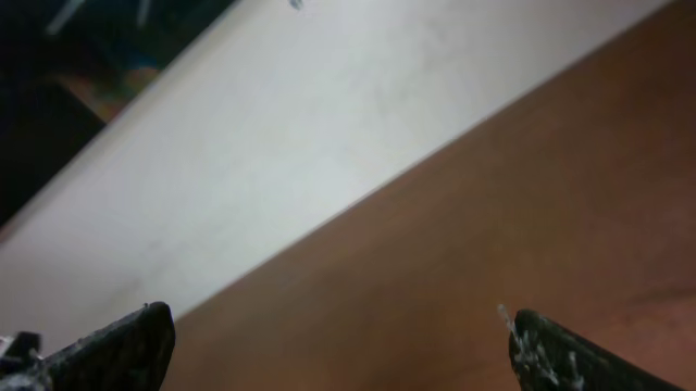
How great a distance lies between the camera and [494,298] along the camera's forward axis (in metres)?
0.338

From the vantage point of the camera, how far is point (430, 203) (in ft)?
1.721

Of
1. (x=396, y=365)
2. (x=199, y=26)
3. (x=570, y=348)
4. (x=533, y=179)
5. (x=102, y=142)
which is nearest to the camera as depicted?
(x=570, y=348)

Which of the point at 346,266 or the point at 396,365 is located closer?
the point at 396,365

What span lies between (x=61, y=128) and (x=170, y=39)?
0.281 meters

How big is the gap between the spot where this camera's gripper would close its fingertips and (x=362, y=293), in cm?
38.4

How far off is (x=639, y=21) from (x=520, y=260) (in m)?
0.475

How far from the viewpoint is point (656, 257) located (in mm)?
273

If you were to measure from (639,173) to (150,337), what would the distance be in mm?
422

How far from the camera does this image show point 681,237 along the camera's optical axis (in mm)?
274

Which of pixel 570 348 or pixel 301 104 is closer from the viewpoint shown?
pixel 570 348

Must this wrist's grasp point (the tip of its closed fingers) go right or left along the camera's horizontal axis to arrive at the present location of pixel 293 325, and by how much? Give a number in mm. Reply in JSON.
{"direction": "left", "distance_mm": 75}

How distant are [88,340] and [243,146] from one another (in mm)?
597

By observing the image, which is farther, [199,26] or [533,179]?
[199,26]

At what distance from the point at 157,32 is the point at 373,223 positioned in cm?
48.1

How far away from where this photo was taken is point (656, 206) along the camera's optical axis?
11.93 inches

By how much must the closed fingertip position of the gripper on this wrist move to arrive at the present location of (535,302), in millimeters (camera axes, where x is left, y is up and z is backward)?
(-168, -60, -213)

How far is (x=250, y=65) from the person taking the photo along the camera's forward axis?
0.578 metres

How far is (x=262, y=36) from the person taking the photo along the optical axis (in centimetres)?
55.9

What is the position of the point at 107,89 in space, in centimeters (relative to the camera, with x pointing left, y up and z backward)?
(42.3, 18.6, -62.1)

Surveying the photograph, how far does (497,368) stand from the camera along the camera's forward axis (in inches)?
11.29

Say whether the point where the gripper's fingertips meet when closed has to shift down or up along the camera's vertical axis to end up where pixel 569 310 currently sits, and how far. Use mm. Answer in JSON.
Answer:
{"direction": "down", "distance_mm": 60}

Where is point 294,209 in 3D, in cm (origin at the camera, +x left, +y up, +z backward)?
(10.0, -2.9, -69.8)

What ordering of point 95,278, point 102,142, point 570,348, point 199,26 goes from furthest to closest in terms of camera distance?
1. point 95,278
2. point 102,142
3. point 199,26
4. point 570,348

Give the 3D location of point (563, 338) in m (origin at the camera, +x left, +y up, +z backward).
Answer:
(-0.046, -0.030, -0.073)

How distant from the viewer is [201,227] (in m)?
0.716

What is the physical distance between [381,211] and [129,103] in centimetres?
48.9
